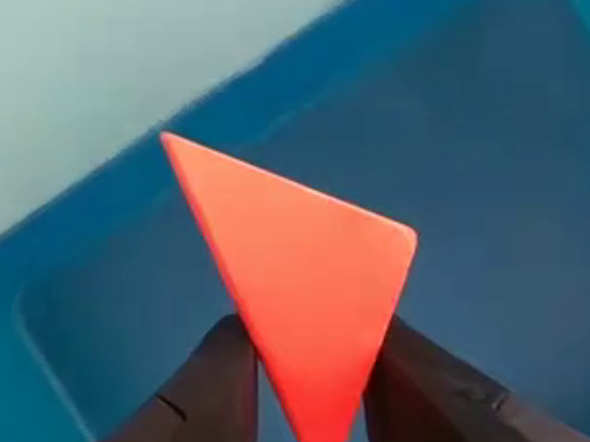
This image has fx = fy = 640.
1. distance from camera to the orange-red triangular block at (295, 291)? I need it in millimetres.
98
2. what depth is point (583, 303) at
I need it in millimetres.
221
3. distance camera point (360, 69)
I need it in millimetres.
219
